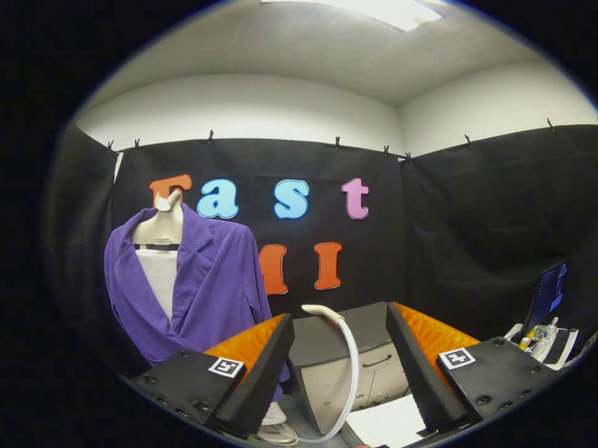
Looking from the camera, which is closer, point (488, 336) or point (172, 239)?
point (172, 239)

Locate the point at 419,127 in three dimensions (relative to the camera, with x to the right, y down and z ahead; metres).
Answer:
(1.376, -1.392, 1.890)

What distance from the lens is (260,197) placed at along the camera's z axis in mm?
1123

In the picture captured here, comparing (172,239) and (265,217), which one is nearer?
(172,239)

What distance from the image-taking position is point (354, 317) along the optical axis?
2.301 feet

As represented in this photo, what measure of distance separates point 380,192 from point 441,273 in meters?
0.779

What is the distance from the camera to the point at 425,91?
5.677 feet

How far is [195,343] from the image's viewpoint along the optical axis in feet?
1.137

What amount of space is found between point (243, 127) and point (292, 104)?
0.649 m

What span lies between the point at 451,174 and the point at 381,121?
1654 millimetres

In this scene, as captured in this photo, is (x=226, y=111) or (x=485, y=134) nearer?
(x=485, y=134)

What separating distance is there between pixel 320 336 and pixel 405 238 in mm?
1095

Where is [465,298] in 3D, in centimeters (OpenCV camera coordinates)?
(99.8, 53.4, 85.8)

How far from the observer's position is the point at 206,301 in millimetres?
389

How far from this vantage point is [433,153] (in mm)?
1160

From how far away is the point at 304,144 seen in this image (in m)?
1.271

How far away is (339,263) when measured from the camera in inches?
46.33
